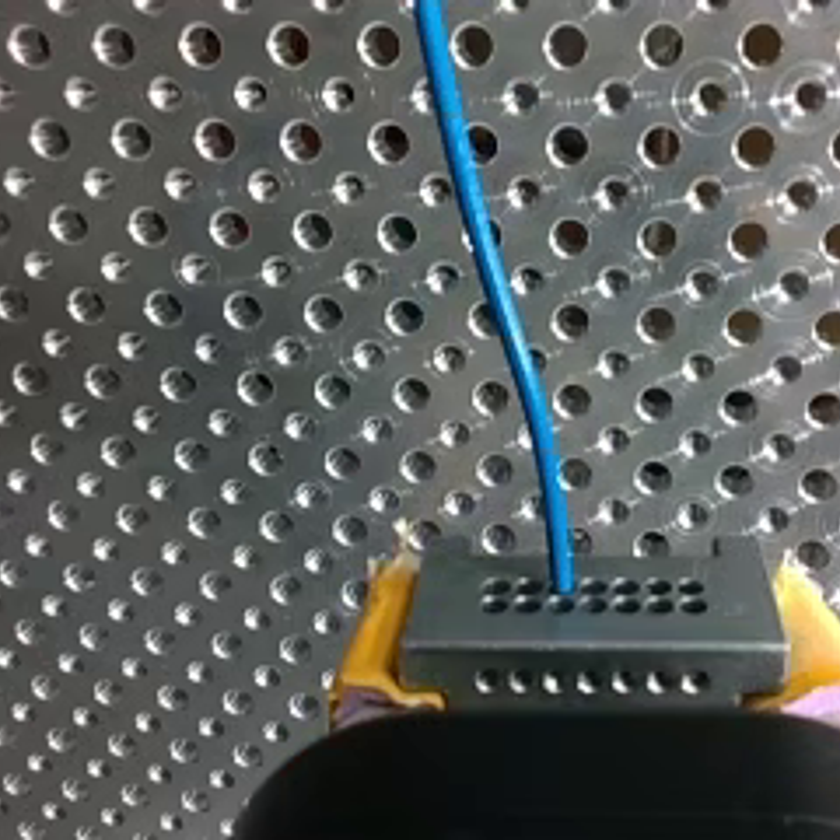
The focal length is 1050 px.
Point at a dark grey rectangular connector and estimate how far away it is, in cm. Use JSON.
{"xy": [663, 638], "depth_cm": 10.9}
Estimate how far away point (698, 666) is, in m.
0.109
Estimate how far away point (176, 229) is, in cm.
24.9
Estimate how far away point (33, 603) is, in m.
0.303
